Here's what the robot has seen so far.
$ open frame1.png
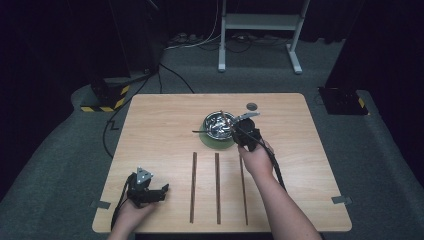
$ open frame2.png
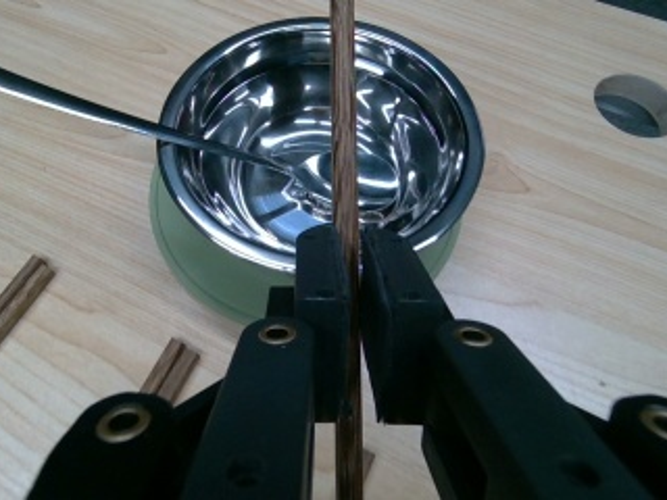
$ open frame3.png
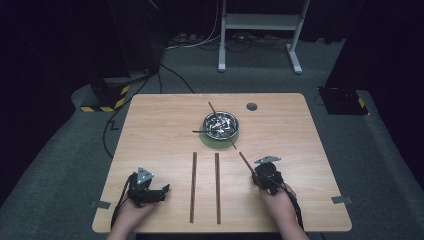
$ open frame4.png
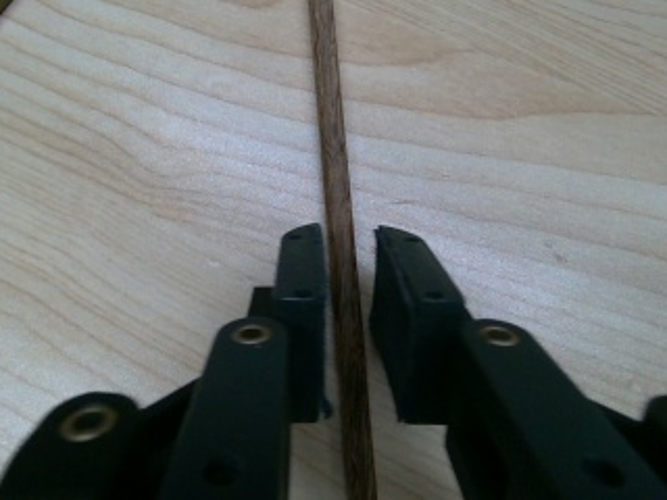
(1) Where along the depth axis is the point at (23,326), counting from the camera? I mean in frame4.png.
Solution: I'd say 10.6 cm.
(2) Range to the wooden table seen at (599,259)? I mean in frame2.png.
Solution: I'd say 23.1 cm.
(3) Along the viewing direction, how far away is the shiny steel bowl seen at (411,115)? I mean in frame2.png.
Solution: Approximately 22.1 cm.
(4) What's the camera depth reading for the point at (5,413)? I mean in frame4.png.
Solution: 10.0 cm from the camera.
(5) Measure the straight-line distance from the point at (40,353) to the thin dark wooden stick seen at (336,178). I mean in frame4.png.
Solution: It comes to 8.5 cm.
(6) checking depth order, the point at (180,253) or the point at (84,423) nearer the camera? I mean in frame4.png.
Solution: The point at (84,423) is nearer the lens.
